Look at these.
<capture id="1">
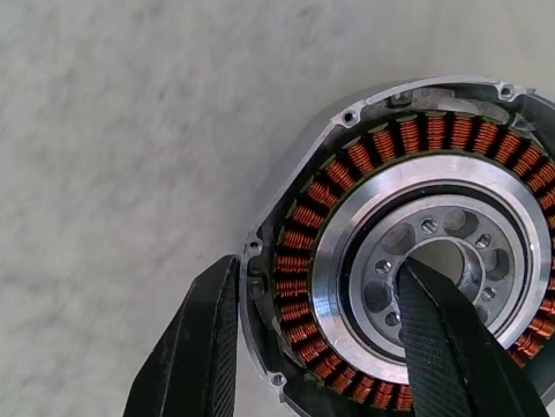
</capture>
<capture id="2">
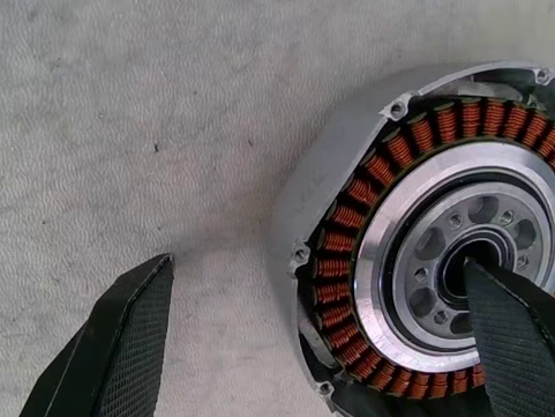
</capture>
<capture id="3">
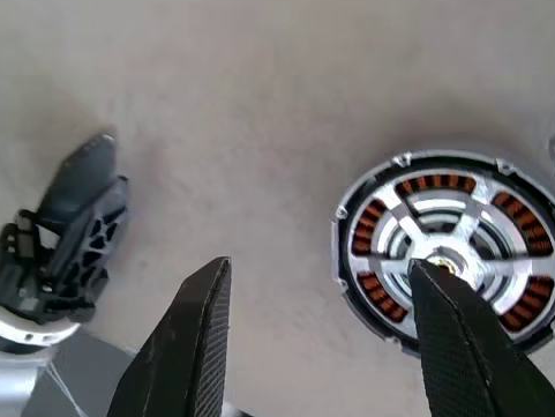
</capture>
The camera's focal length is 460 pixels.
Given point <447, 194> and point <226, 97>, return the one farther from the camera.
point <226, 97>
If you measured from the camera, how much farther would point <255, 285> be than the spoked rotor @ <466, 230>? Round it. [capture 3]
4 inches
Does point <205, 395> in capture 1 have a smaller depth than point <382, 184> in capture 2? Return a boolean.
true
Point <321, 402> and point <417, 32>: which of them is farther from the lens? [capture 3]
point <321, 402>
